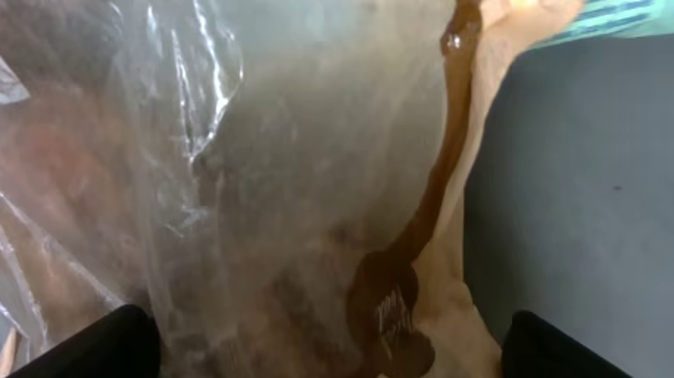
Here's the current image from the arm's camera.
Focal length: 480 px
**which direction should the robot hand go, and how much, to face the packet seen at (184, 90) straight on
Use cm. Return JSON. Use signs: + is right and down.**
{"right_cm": -2.7, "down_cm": -4.4}

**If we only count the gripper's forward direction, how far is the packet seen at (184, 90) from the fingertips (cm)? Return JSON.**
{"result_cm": 2.0}

